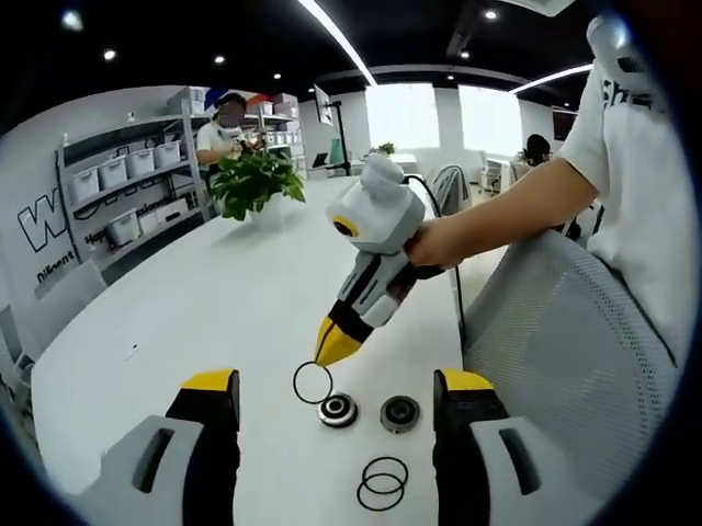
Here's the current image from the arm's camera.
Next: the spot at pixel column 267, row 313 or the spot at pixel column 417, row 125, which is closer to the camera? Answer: Should be the spot at pixel column 267, row 313.
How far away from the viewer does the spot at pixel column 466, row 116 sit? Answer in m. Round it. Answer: Estimated at 4.2 metres.
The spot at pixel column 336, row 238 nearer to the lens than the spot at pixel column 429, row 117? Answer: Yep
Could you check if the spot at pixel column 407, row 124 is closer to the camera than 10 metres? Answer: Yep
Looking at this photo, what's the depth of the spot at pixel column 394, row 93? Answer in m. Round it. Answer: It's roughly 4.4 metres from the lens.
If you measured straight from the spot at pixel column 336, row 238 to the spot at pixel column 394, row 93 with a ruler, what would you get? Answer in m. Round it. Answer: Roughly 5.7 metres in a straight line.
